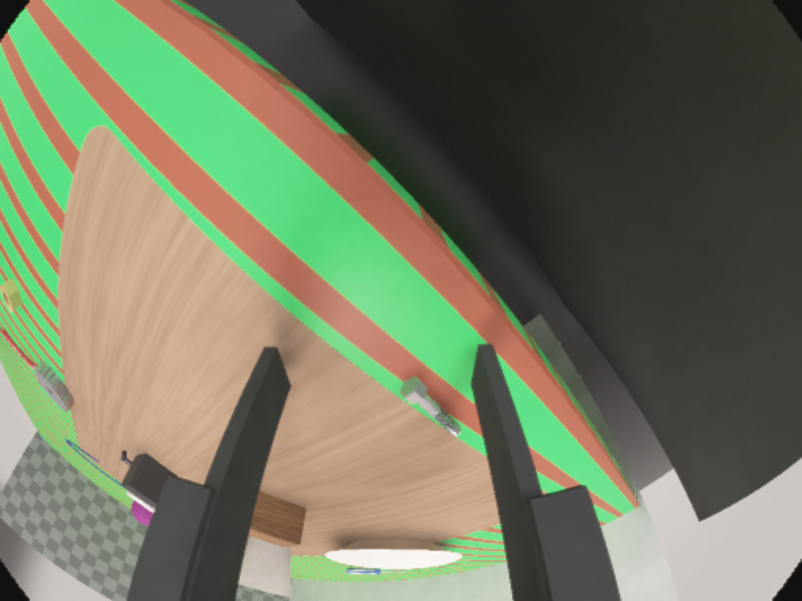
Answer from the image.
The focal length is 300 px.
To get my fingers lined up with the block at 146,479, which way and how far do I move sideways? Give it in cm. A rough figure will do. Write numbers in words.

twenty-four centimetres to the left

Give the along-axis distance from the fingertip plane to the point at 417,16. Give it in cm. A rough figure will do. Write numbers in words.

sixteen centimetres

Tell me how to nudge the arm so it's aiming right at the cup. Give it in cm. A rough figure will do. Write numbers in words.

sixteen centimetres to the left; thirty-four centimetres down

How far to the side of the end effector does the point at 119,224 lie? Give it in cm. A rough figure will do. Write numbers in words.

eleven centimetres to the left

Where's the block at 278,521 relative to the claw, left or right?

left

For alignment with the bolt, would you move the gripper left or right?

right

What's the left-right and up-down distance between where the gripper is pointing and the point at 158,241? Give it in cm. A rough figure will do. Write numbers in words.

nine centimetres to the left; five centimetres up

To center the point at 417,16 on the gripper's axis, what sideways and vertical motion is required? Give it in cm. A rough figure will do. Write numbers in words.

two centimetres to the right; eighteen centimetres up

